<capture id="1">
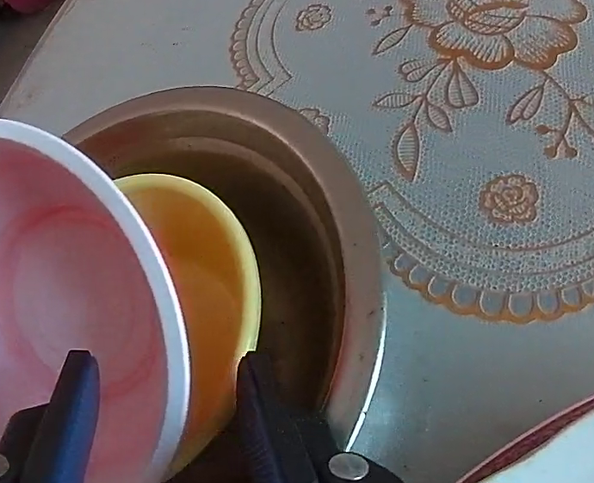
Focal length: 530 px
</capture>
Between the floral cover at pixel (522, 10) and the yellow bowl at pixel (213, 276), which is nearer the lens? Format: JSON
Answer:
{"estimate": "yellow bowl"}
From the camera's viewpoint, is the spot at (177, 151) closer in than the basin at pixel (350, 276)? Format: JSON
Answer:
{"estimate": false}
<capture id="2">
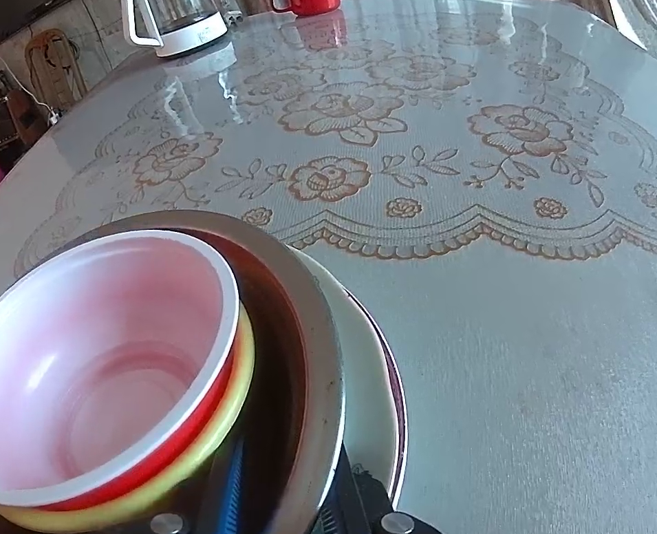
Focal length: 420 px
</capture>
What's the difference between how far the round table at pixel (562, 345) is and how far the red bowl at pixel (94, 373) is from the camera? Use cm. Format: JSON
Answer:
{"estimate_cm": 2.6}
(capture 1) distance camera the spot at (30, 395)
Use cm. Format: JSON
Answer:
{"estimate_cm": 14.7}
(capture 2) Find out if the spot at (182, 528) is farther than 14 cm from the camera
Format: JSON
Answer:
{"estimate": false}
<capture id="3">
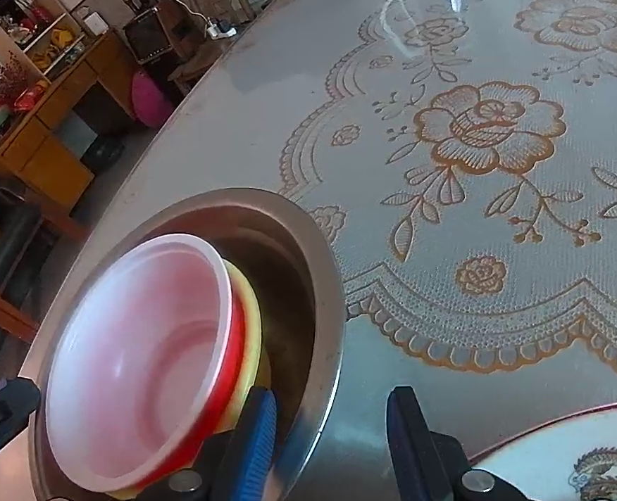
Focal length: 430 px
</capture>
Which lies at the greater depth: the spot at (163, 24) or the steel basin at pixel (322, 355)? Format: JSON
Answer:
{"estimate": "spot at (163, 24)"}
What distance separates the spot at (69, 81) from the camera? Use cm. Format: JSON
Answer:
{"estimate_cm": 226.7}
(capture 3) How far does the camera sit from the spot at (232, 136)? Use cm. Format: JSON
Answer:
{"estimate_cm": 35.0}
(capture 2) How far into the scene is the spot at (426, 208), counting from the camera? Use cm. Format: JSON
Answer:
{"estimate_cm": 25.0}
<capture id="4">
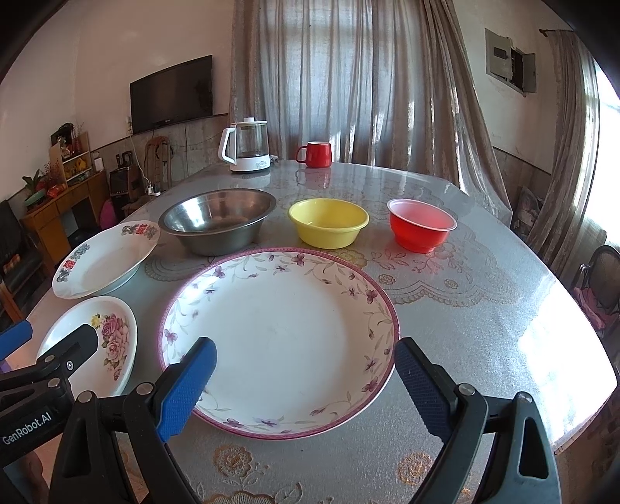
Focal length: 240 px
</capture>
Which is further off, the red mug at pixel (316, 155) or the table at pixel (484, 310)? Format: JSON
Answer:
{"estimate": "red mug"}
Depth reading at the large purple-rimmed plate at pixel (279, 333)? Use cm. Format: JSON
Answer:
{"estimate_cm": 20.3}
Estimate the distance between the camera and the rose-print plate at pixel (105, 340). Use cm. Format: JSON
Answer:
{"estimate_cm": 17.1}
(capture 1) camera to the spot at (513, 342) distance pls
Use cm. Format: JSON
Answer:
{"estimate_cm": 15.3}
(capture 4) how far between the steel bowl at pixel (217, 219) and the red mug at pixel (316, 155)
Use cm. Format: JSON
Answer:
{"estimate_cm": 49.4}
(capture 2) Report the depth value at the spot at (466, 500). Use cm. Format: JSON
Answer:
{"estimate_cm": 13.5}
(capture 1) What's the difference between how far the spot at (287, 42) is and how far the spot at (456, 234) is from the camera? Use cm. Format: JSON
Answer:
{"estimate_cm": 7.6}
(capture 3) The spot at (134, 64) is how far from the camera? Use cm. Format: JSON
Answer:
{"estimate_cm": 254.4}
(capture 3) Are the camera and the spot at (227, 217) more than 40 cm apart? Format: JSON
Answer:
{"estimate": false}
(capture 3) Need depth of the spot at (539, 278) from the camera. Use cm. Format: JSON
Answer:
{"estimate_cm": 15.9}
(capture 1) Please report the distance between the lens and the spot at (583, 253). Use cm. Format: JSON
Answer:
{"estimate_cm": 15.6}
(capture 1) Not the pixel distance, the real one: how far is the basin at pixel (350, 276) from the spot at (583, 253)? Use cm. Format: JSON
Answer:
{"estimate_cm": 8.8}
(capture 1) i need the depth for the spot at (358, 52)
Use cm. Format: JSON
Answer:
{"estimate_cm": 23.2}
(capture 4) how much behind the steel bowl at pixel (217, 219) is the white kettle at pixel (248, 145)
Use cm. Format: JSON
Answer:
{"estimate_cm": 28.1}
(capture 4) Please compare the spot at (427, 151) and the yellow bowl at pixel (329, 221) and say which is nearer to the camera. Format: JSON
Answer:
{"estimate": "yellow bowl at pixel (329, 221)"}
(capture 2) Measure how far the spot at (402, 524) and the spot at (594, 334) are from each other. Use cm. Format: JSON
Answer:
{"estimate_cm": 15.3}
